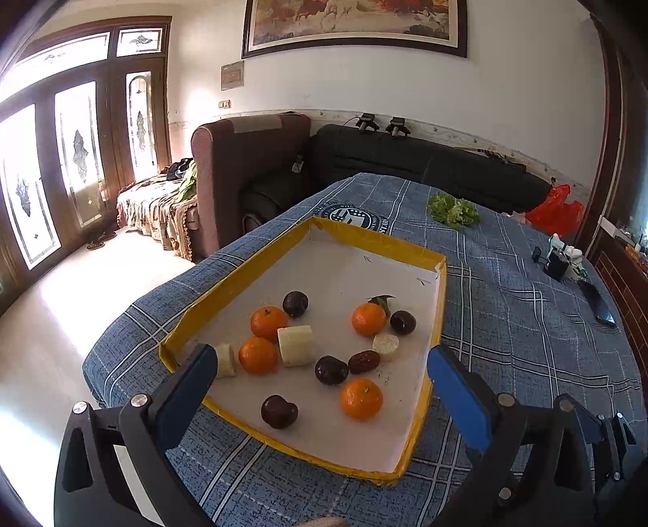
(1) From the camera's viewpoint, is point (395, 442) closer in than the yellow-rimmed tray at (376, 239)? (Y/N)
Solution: Y
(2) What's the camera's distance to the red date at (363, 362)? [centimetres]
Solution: Close to 21.9 centimetres.
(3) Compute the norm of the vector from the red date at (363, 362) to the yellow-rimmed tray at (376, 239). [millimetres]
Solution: Somewhere around 214 millimetres.
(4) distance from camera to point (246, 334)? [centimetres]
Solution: I'd estimate 25.0 centimetres.
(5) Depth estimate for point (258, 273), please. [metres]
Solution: 0.315 metres or so.
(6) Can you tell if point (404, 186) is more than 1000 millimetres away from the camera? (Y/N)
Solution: N
